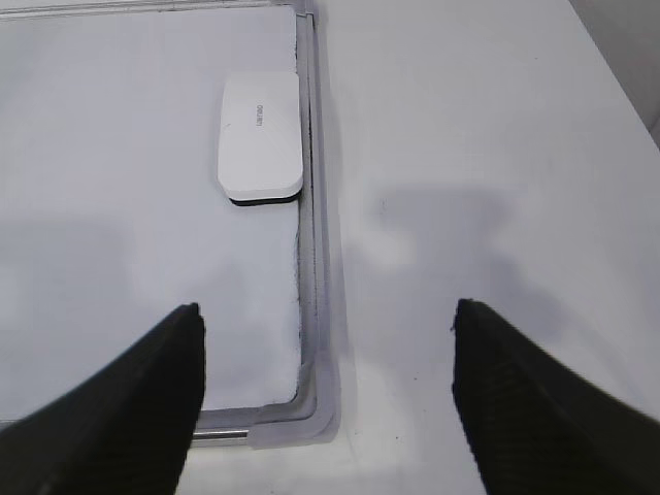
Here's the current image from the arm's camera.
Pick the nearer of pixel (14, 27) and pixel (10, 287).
pixel (10, 287)

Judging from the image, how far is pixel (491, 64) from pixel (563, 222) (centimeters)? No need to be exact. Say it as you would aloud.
nineteen centimetres

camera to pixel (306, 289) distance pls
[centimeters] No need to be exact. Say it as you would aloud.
thirty-four centimetres

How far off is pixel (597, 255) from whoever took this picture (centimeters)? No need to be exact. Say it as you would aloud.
thirty-six centimetres

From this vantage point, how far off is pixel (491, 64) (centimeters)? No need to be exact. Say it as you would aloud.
forty-nine centimetres

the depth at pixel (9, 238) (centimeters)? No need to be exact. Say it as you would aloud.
thirty-seven centimetres

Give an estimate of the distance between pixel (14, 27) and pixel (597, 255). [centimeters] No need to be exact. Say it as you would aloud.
sixty-one centimetres

